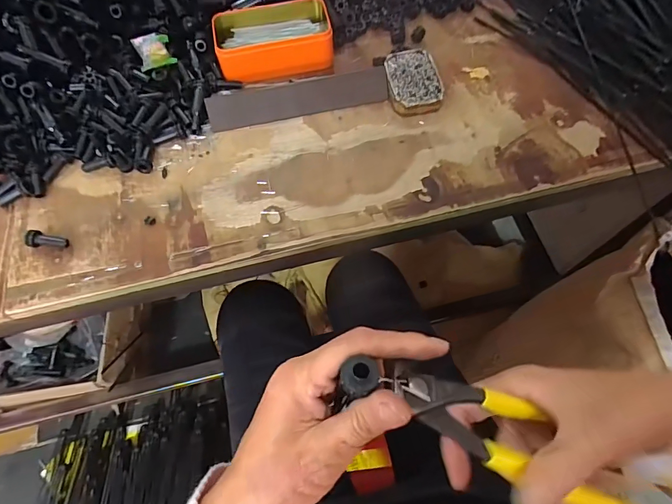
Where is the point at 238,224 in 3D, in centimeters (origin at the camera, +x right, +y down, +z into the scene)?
(-10.4, -2.9, 42.3)

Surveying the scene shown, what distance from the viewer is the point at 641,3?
18.60 inches

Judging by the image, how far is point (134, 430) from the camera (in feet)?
3.334

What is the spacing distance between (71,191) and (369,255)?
356 mm

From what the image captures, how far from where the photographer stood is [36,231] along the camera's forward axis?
0.407 meters

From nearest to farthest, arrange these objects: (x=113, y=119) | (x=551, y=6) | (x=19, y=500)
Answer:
(x=113, y=119)
(x=551, y=6)
(x=19, y=500)

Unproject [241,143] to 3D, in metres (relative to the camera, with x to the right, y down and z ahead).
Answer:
(-0.111, -0.128, 0.467)

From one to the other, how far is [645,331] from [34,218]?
721 mm

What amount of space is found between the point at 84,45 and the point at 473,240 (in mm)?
1055

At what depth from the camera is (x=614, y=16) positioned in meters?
0.491

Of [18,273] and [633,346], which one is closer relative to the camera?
[18,273]

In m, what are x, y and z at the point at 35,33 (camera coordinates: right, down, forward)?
(-0.365, -0.266, 0.481)

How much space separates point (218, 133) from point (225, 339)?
0.244 metres

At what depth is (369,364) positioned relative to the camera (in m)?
0.204

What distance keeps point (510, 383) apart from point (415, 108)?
1.071 ft

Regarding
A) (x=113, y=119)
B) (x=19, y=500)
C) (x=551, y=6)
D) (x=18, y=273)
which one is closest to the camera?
(x=18, y=273)

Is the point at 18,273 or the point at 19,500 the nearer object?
the point at 18,273

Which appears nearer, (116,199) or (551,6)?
(116,199)

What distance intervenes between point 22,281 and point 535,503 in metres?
0.471

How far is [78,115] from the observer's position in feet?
1.518

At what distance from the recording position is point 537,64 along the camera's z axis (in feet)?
1.596

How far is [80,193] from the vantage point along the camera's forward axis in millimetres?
441

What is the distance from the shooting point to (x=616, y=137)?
43.4cm
